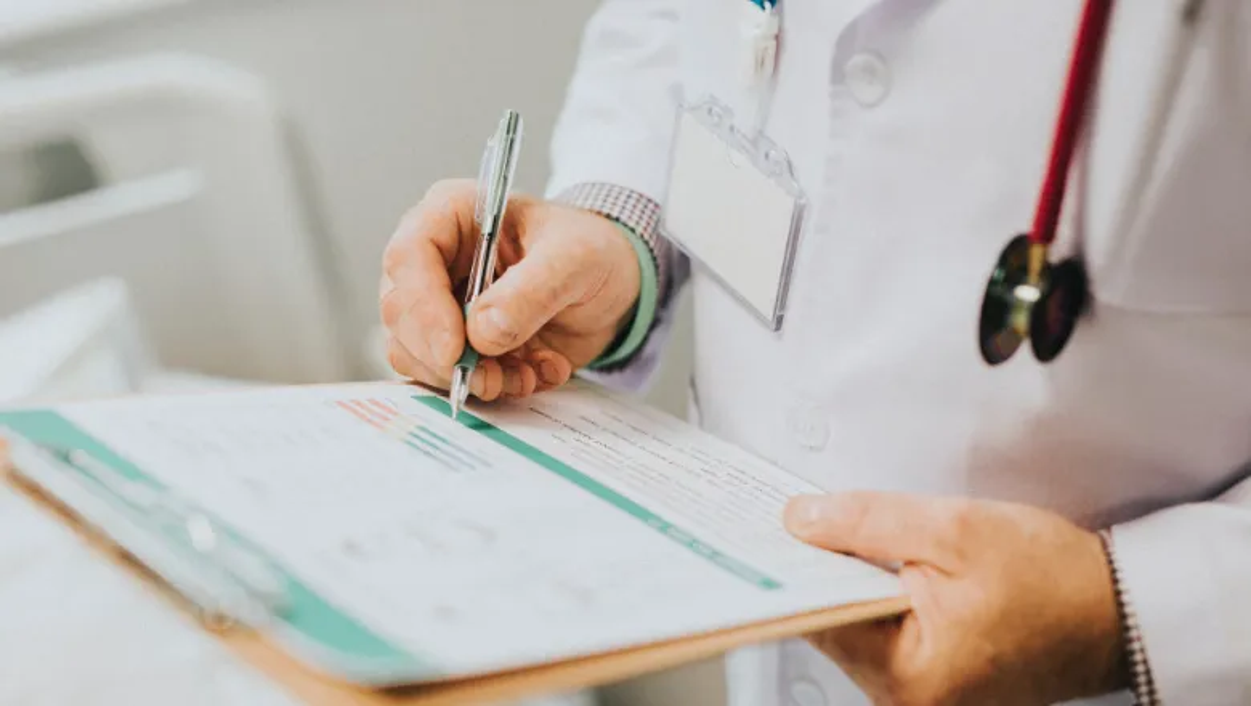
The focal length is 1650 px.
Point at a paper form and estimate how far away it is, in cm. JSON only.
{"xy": [489, 517], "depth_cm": 57.4}
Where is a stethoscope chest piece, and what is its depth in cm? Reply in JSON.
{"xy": [1030, 302], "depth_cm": 59.2}
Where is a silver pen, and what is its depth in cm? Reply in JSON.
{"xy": [488, 236], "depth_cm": 70.6}
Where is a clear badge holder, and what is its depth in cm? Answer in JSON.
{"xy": [733, 207], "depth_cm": 72.5}
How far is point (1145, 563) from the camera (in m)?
0.602
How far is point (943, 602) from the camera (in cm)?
58.2
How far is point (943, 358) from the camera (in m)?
0.647
